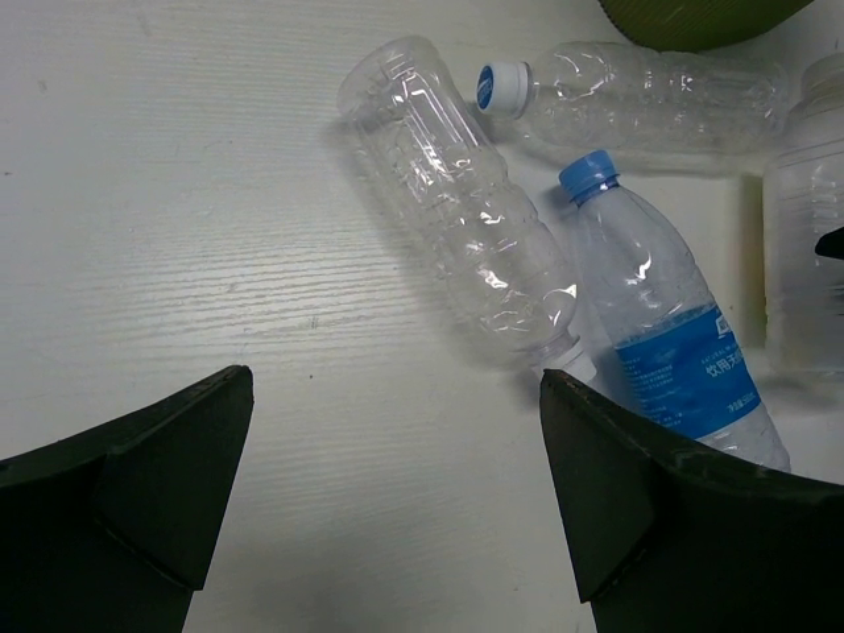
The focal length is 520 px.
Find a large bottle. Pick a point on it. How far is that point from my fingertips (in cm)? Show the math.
Where the fingertips would meet: at (393, 379), depth ≈ 14.9 cm
Large bottle: at (587, 95), depth ≈ 32.9 cm
Forward = object depth - fingertip depth = 32.9 - 14.9 = 18.0 cm
Right of the fingertips ≈ 11.8 cm
Down from the fingertips ≈ -16.1 cm
Straight-line distance = √(forward² + right² + down²) = √(18.0² + 11.8² + (-16.1)²) = 26.9 cm
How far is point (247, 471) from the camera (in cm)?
26.9
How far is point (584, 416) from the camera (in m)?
0.109
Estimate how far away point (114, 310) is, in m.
0.264
